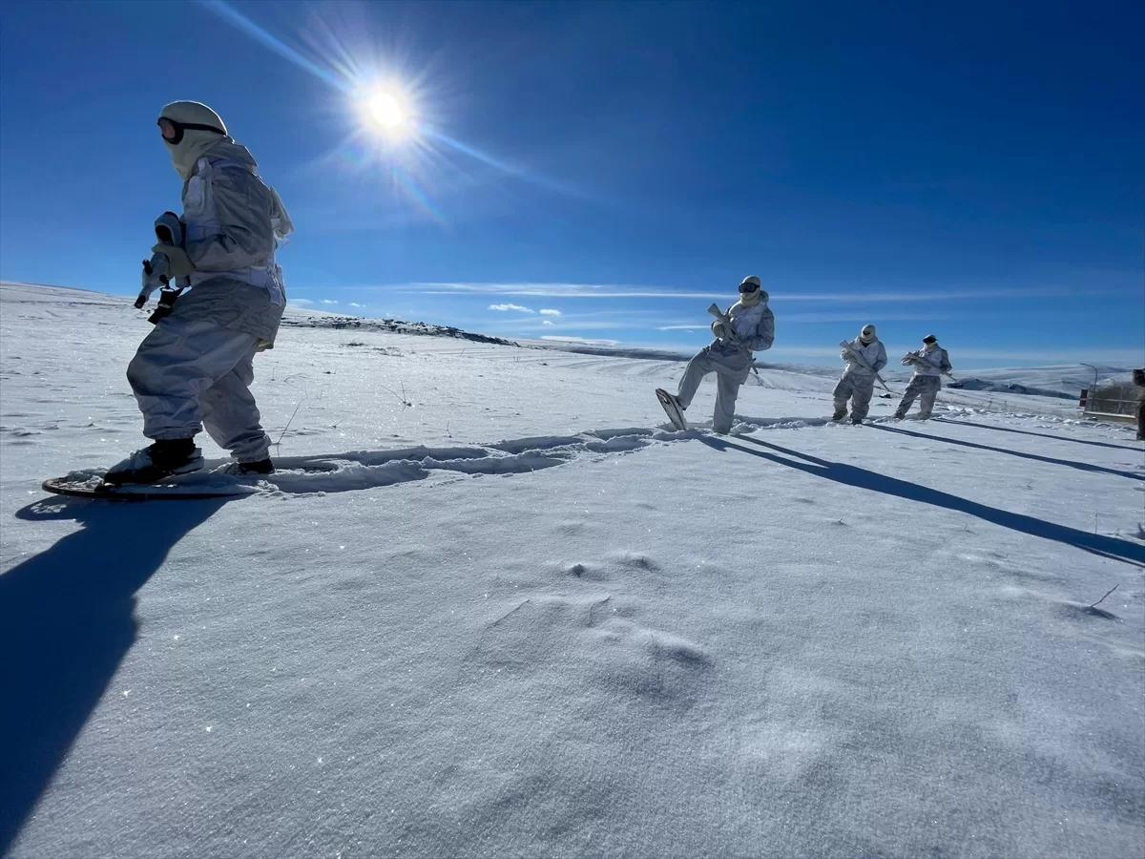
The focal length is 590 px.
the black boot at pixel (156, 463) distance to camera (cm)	254
